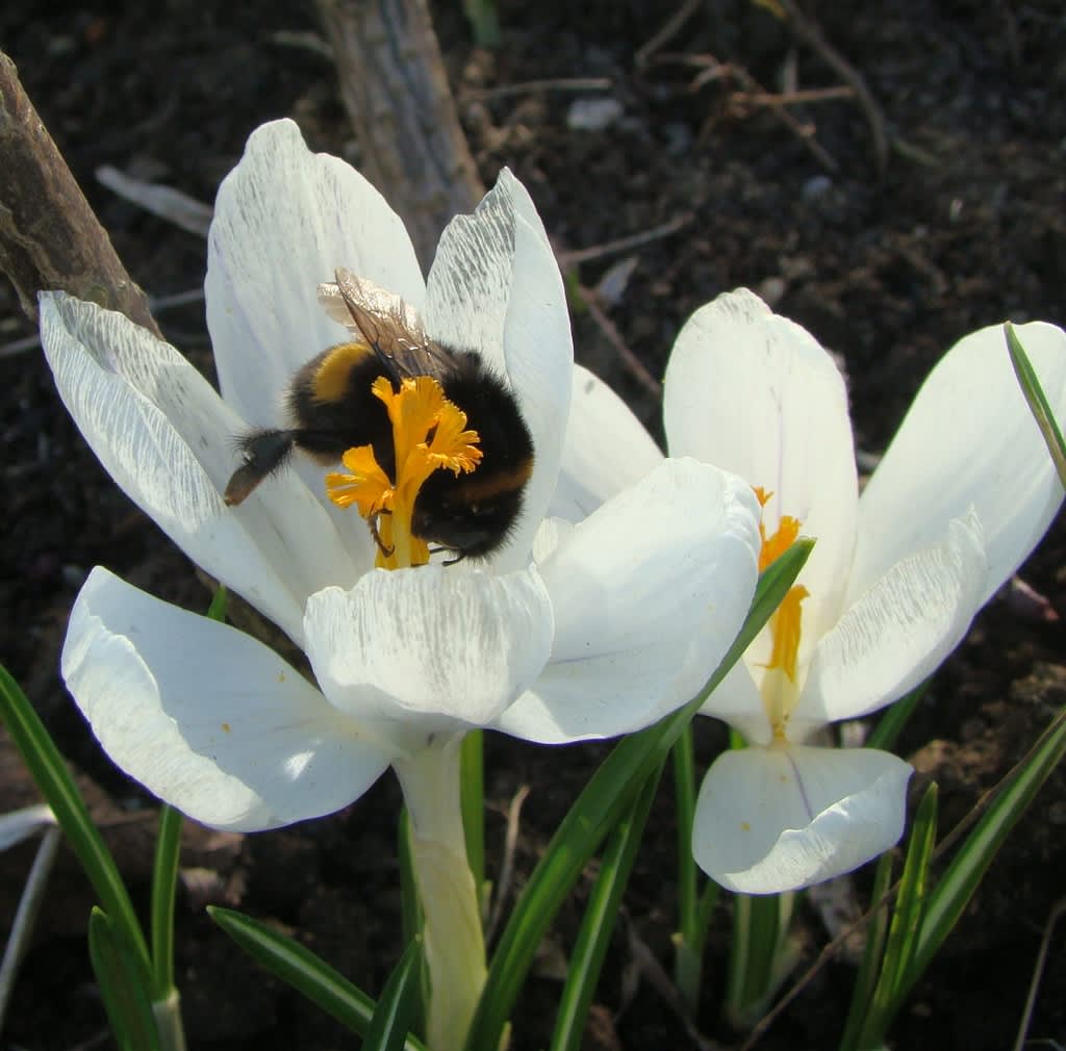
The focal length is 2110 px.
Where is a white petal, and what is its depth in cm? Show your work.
Pixel: (509, 329)
Endpoints: (500, 175), (526, 559)
Apparent size = sqrt((526 - 500)**2 + (559 - 175)**2) = 385 px
Physical size ~ 3.2 cm
Depth = focal length * physical size / apparent size = 2110 * 3.2 / 385 = 17.5 cm
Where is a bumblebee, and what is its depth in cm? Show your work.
Pixel: (364, 421)
Endpoints: (305, 365), (521, 495)
Apparent size = sqrt((521 - 305)**2 + (495 - 365)**2) = 252 px
Physical size ~ 2.2 cm
Depth = focal length * physical size / apparent size = 2110 * 2.2 / 252 = 18.4 cm
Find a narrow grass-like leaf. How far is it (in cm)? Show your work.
Pixel: (685, 878)
Endpoints: (683, 729), (690, 1013)
Apparent size = sqrt((690 - 683)**2 + (1013 - 729)**2) = 284 px
Physical size ~ 2.8 cm
Depth = focal length * physical size / apparent size = 2110 * 2.8 / 284 = 20.8 cm
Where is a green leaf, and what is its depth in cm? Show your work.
Pixel: (603, 818)
Endpoints: (471, 1048), (798, 540)
Apparent size = sqrt((798 - 471)**2 + (1048 - 540)**2) = 604 px
Physical size ~ 5.2 cm
Depth = focal length * physical size / apparent size = 2110 * 5.2 / 604 = 18.2 cm
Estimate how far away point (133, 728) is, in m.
0.161
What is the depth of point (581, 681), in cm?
17.1
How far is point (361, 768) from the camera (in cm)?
17.1
